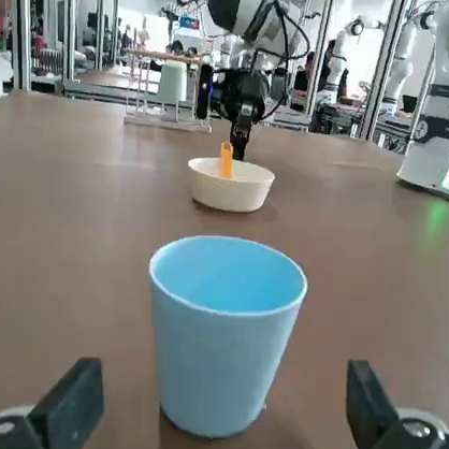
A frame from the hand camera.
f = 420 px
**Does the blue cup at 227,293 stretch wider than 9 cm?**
no

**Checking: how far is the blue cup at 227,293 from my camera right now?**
24.2 cm

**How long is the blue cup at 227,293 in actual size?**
10.3 cm

